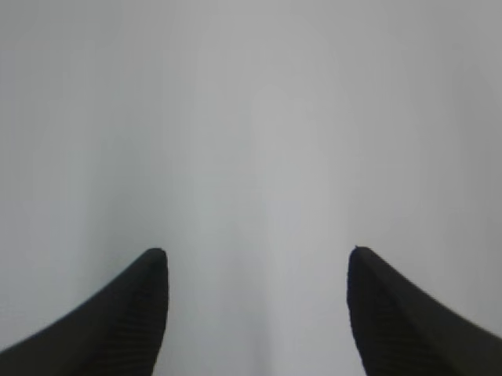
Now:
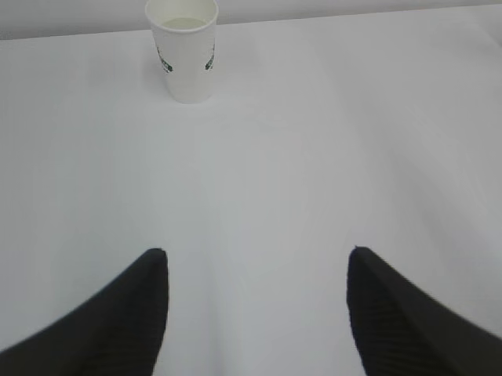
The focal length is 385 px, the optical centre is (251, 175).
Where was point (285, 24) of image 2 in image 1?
out of view
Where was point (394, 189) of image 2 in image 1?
[466, 128]
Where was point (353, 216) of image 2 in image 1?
[412, 159]
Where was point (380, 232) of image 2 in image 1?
[442, 180]
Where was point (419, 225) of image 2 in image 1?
[488, 176]
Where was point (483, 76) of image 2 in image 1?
out of view
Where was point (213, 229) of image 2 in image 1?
[251, 161]
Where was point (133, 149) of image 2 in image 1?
[164, 55]
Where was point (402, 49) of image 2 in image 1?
out of view
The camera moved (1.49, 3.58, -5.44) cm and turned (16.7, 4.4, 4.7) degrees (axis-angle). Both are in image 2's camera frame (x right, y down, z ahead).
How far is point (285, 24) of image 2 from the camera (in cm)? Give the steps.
In image 1: out of view, so can't triangulate
Depth by eye ≈ 64.4 cm
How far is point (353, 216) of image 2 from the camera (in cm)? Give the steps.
In image 1: (412, 159)
Lens distortion: small
With the camera's turn undone = (412, 159) rotated by (-16.7, -4.4, -4.7) degrees = (385, 260)
Parallax in y = 260 - 216 = 44 px
Pixels from centre = 260 - 175 = 85 px
Depth = (focal length * move down - pixels from centre * move ahead) / parallax = (385 * 3.58 - 85 * (-5.44)) / 44 = (1378.3 - (-462.4)) / 44 = 1840.7 / 44 = 41.8 cm
